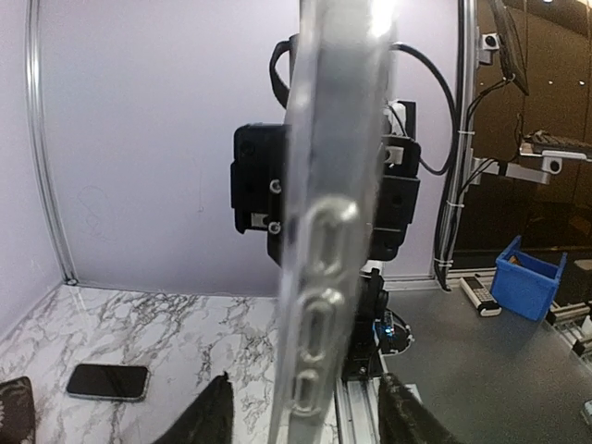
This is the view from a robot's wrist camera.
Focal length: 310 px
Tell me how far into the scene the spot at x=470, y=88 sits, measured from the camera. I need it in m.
About 0.545 m
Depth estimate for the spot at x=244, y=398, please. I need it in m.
About 0.413 m
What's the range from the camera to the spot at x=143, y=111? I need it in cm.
About 59.1 cm
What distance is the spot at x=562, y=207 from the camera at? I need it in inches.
About 95.4 in
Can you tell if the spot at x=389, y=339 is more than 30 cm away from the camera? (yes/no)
Yes
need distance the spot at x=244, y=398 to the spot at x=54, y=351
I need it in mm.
About 404 mm
